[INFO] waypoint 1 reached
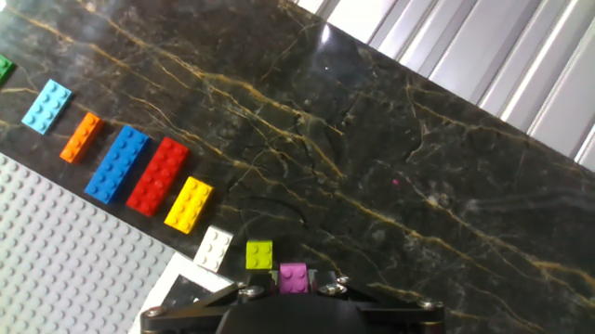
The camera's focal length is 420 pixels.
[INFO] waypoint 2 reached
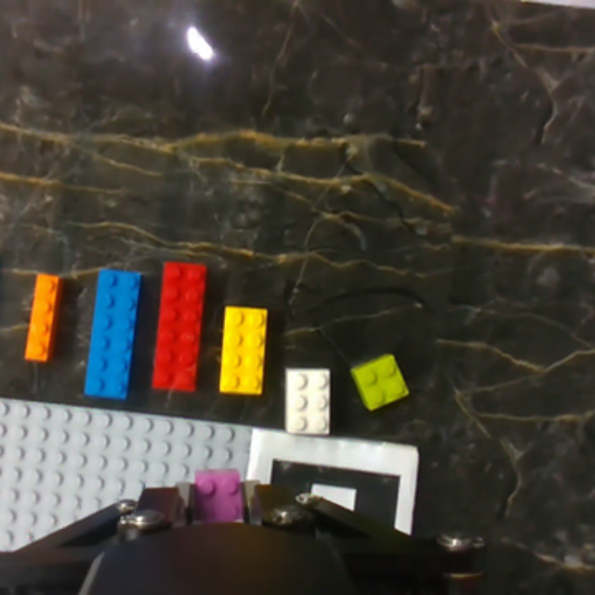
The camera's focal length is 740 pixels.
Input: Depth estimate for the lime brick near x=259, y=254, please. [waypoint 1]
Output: About 263 millimeters.
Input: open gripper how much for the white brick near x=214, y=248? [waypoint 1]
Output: About 17 millimeters.
